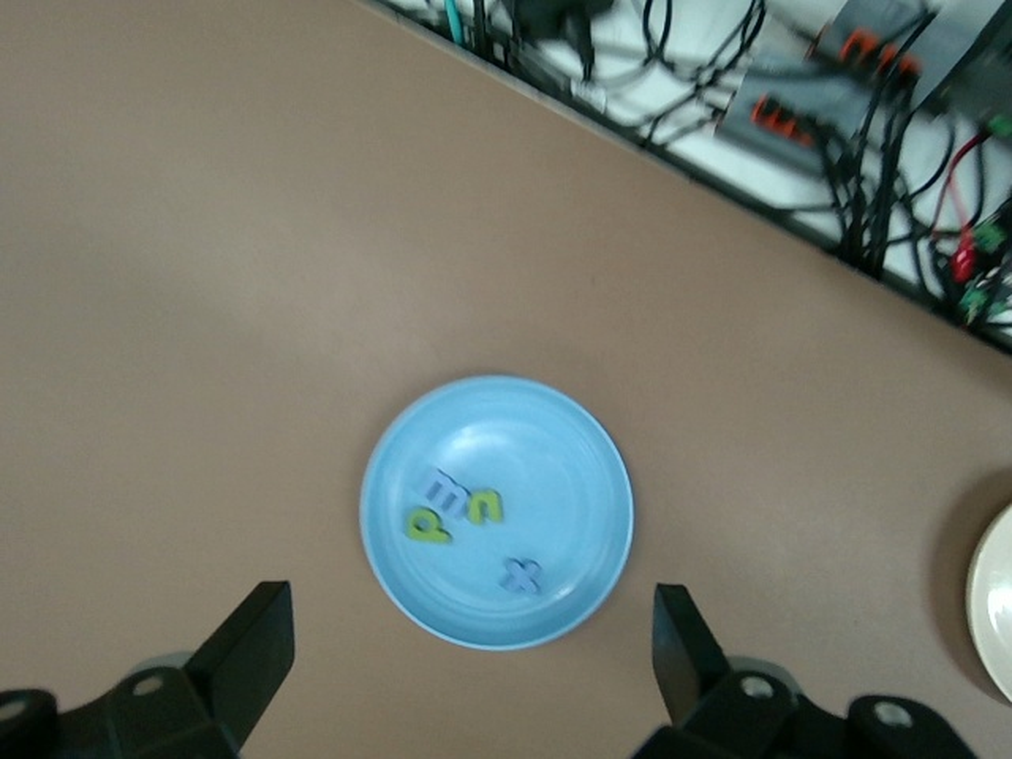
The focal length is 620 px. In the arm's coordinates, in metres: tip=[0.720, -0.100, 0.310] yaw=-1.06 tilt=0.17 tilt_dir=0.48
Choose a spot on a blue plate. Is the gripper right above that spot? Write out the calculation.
Blue plate: pixel (497, 494)
Spot straight below the gripper: (497, 499)
Gap right in the image ≈ 0.000 m
Gap up in the image ≈ 0.004 m
Image right, in the arm's axes = (cos(yaw), sin(yaw)) = (cos(-1.06), sin(-1.06)) = (0.489, -0.872)
Image up, in the arm's axes = (-sin(yaw), cos(yaw)) = (0.872, 0.489)
Move = gap right × image right + gap up × image up = 0.000 × (0.489, -0.872) + 0.004 × (0.872, 0.489) = (0.003, 0.002) m
New position = tip + move = (0.720, -0.100) + (0.003, 0.002) = (0.723, -0.098) m
Distance to move = √(0.003² + 0.002²) = 0.004 m
Lined up (within 0.02 m)? 0.004 < 0.02, so yes
